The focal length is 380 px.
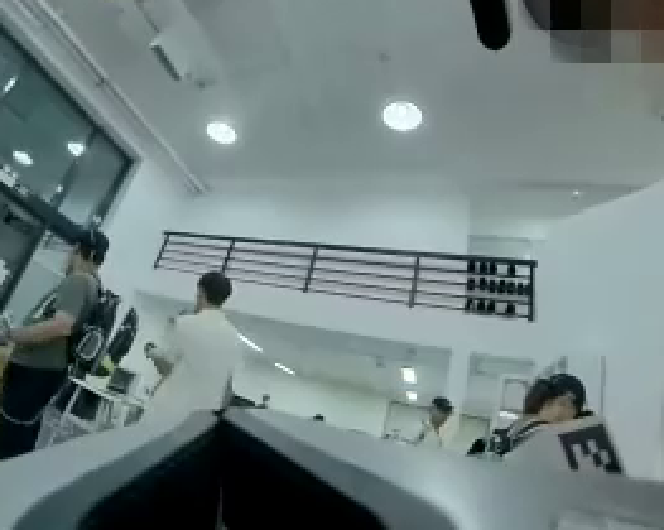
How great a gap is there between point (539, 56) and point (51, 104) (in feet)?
22.522

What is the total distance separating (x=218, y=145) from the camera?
6.565 metres

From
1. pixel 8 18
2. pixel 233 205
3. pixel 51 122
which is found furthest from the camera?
pixel 233 205

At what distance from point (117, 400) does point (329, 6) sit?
195.28 inches

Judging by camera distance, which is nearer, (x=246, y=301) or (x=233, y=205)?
(x=246, y=301)

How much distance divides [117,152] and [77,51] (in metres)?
2.101

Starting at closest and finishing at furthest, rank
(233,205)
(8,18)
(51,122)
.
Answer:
(8,18)
(51,122)
(233,205)

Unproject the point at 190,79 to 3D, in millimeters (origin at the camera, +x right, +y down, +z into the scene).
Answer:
(-2101, -2964, 5312)

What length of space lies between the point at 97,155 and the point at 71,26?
220.9cm

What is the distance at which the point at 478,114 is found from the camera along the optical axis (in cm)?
534.1

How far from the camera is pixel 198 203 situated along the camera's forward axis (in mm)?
6976

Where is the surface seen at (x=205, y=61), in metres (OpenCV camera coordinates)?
(-1.729, -3.040, 4.974)

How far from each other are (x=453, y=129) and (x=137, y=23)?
479.7 centimetres

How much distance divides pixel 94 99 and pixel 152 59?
3.753 ft

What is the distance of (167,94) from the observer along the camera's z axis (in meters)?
5.568

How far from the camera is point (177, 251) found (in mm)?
6462

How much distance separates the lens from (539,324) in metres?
4.698

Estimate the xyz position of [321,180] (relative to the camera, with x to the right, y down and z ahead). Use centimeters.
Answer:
(-14.5, -149.7, 680.0)

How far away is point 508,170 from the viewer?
6.124 m

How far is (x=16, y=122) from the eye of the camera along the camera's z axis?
3877 mm

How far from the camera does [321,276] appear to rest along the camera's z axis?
18.658 feet

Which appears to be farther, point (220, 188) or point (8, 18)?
point (220, 188)

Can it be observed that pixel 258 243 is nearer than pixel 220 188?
Yes
